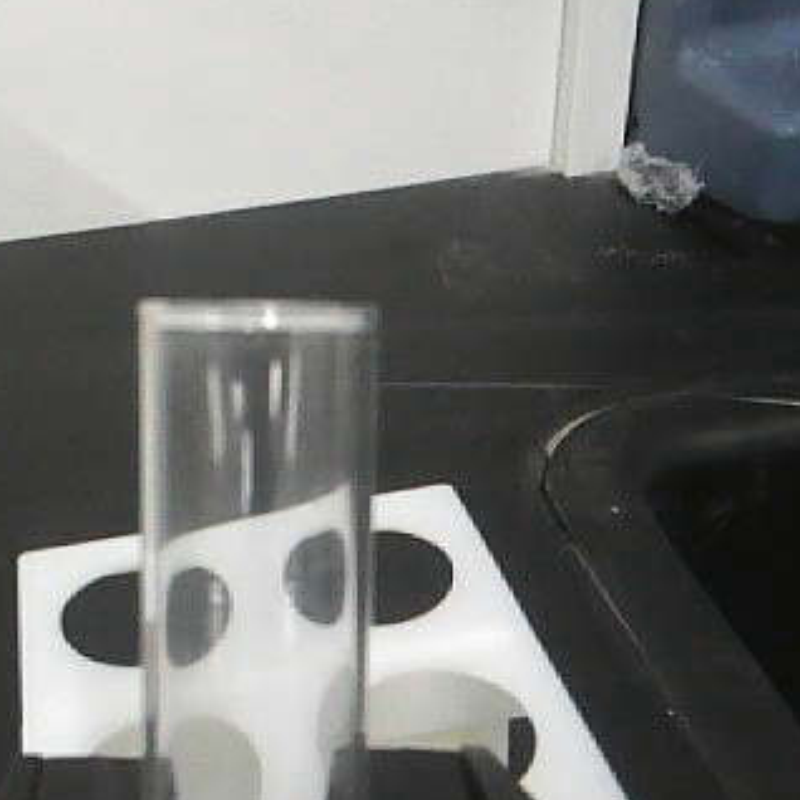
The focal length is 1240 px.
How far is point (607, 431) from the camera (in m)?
0.37
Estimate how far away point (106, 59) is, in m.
0.48
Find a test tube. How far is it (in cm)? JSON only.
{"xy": [257, 388], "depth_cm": 9.2}
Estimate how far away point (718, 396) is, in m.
0.38
